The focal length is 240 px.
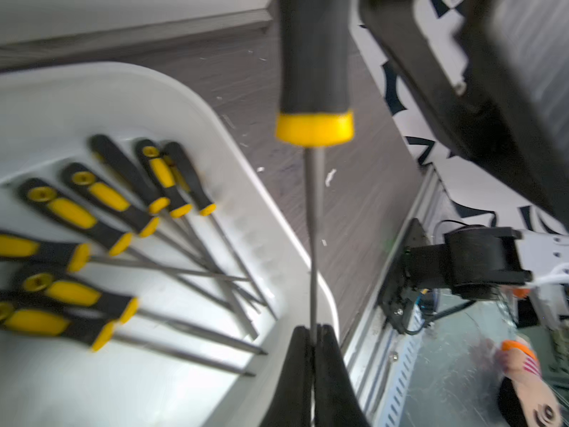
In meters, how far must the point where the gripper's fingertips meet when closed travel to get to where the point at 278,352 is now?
0.145

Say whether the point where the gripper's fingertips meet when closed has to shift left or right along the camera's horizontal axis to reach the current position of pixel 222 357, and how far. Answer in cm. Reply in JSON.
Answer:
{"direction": "left", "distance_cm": 5.9}

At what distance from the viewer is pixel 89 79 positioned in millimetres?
143

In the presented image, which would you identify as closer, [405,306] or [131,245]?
[131,245]

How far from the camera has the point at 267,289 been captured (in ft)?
0.765

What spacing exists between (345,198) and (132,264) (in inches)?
10.39

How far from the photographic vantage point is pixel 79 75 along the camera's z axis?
13.7cm

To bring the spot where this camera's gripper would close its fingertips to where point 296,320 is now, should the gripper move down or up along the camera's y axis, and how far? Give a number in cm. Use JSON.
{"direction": "down", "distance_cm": 4.7}

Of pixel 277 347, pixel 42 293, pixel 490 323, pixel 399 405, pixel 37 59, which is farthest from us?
pixel 490 323

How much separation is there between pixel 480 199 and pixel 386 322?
43.8 centimetres

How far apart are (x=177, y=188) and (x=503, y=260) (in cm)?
36.1

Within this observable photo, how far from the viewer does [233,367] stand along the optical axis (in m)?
0.204

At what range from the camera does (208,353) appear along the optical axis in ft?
0.644

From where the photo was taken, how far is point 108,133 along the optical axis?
0.182 metres

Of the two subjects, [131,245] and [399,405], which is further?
[399,405]

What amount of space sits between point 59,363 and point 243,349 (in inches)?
4.48

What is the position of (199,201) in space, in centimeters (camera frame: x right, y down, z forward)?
(-6.8, -1.0, 20.3)

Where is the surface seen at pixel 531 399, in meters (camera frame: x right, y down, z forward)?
(0.478, 0.338, 0.424)

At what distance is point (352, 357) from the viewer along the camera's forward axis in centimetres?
28.2

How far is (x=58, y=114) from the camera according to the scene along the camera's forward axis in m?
0.151

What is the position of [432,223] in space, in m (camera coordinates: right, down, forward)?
(0.323, 0.021, 0.487)

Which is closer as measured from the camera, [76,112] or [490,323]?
[76,112]

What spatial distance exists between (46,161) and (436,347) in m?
0.529

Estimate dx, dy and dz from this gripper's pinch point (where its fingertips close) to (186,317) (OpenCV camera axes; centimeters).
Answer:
(-8.3, 2.6, 9.7)

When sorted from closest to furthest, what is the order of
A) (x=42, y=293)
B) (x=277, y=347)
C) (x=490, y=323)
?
1. (x=42, y=293)
2. (x=277, y=347)
3. (x=490, y=323)

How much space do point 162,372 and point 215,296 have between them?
56 mm

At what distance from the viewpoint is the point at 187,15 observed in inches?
8.84
